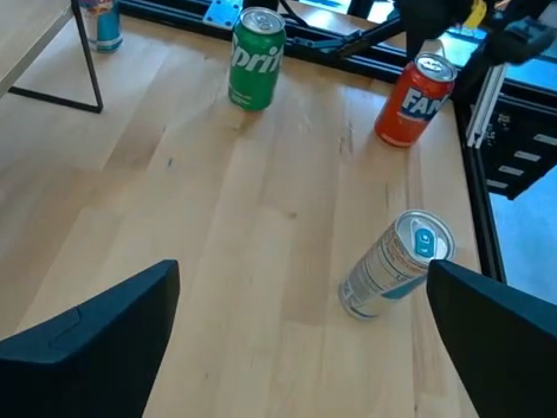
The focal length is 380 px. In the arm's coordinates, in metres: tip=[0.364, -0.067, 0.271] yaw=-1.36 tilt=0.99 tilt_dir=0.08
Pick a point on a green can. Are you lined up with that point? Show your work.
Green can: at (258, 39)
Going straight down, the gripper lands at: (215, 416)
Gap right in the picture ≈ 0.013 m
Gap up in the picture ≈ 0.377 m
Picture right, in the arm's axes = (cos(yaw), sin(yaw)) = (cos(-1.36), sin(-1.36)) = (0.209, -0.978)
Picture up, in the arm's axes = (-sin(yaw), cos(yaw)) = (0.978, 0.209)
Move = gap right · picture right + gap up · picture up = 0.013 · (0.209, -0.978) + 0.377 · (0.978, 0.209) = (0.371, 0.066) m
Goal = tip + move = (0.364, -0.067) + (0.371, 0.066) = (0.735, -0.001) m
Distance to move = √(0.371² + 0.066²) = 0.377 m
Lined up (within 0.02 m)? 0.377 ≥ 0.02, so no
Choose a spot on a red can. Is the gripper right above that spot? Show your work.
Red can: at (423, 85)
Going straight down, the gripper lands at: (215, 416)
Gap right in the picture ≈ 0.218 m
Gap up in the picture ≈ 0.344 m
Picture right, in the arm's axes = (cos(yaw), sin(yaw)) = (cos(-1.36), sin(-1.36)) = (0.209, -0.978)
Picture up, in the arm's axes = (-sin(yaw), cos(yaw)) = (0.978, 0.209)
Move = gap right · picture right + gap up · picture up = 0.218 · (0.209, -0.978) + 0.344 · (0.978, 0.209) = (0.382, -0.141) m
Goal = tip + move = (0.364, -0.067) + (0.382, -0.141) = (0.746, -0.208) m
Distance to move = √(0.382² + (-0.141)²) = 0.407 m
Lined up (within 0.02 m)? 0.407 ≥ 0.02, so no
